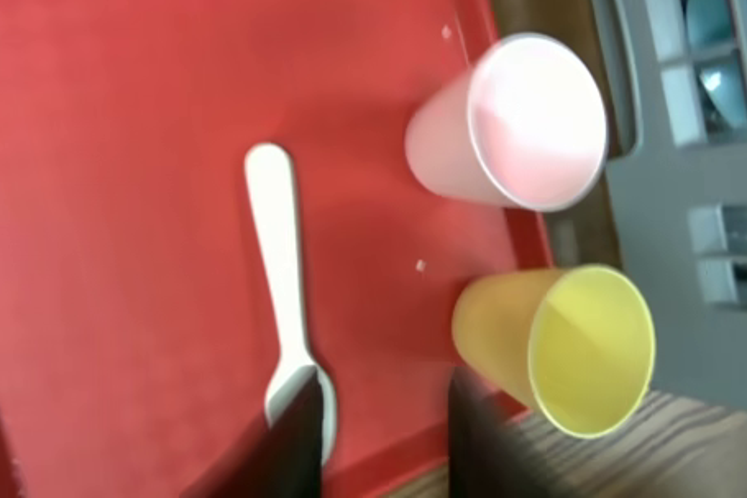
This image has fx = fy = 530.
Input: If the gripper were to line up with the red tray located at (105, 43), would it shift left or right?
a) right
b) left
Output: b)
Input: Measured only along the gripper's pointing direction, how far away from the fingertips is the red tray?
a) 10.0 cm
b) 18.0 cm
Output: b)
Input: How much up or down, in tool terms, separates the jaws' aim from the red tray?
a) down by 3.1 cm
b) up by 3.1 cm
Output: b)
